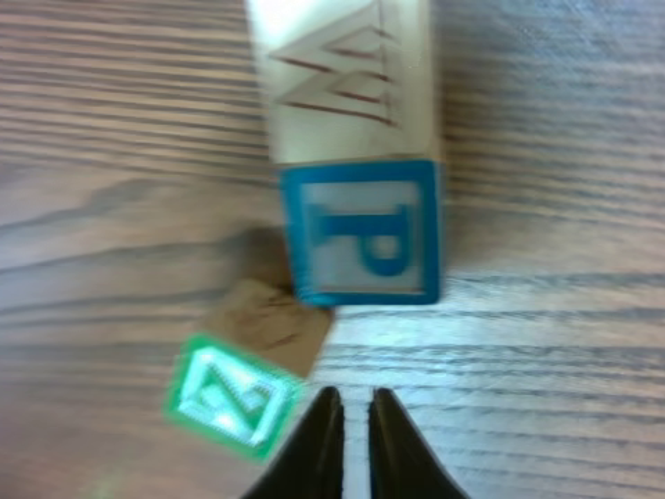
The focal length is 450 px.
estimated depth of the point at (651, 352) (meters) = 0.113
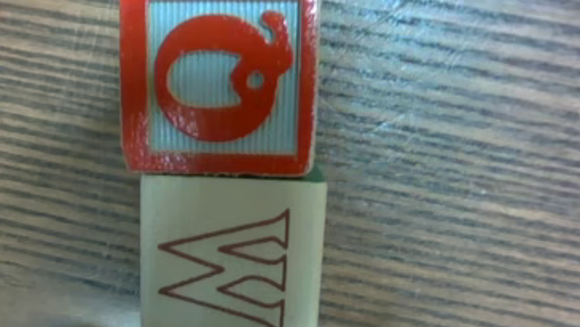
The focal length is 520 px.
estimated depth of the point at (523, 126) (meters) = 0.112
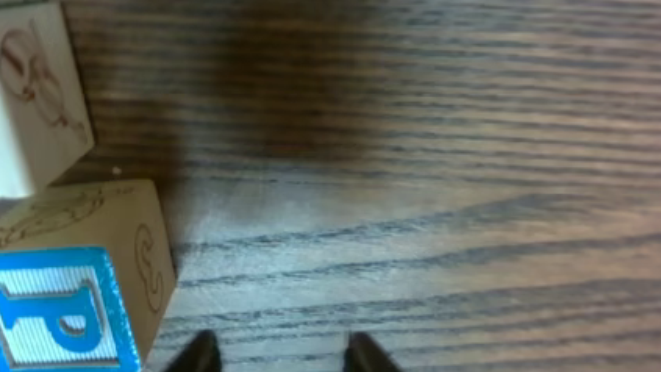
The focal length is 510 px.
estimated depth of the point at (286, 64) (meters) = 0.104
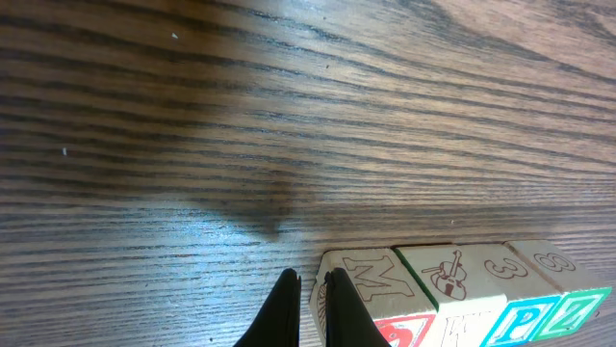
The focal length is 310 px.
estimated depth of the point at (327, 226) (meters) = 0.110
